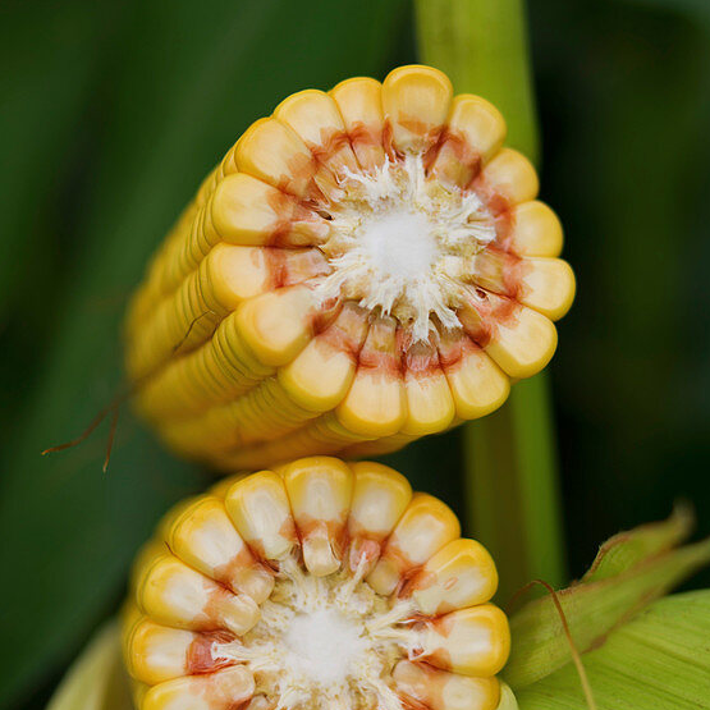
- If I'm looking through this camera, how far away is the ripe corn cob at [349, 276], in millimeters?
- 179 mm
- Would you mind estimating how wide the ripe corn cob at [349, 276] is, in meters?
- 0.048 m
